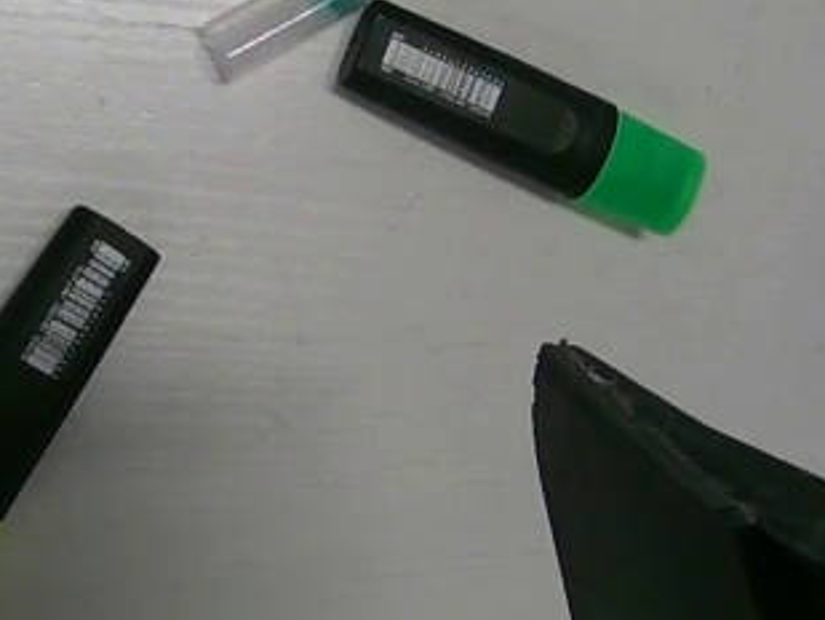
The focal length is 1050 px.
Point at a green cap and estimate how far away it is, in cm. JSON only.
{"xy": [650, 180], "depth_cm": 28.0}
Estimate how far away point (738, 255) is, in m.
0.311
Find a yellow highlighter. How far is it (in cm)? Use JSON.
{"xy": [49, 335], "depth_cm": 23.9}
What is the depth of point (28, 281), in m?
0.241
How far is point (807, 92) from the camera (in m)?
0.311
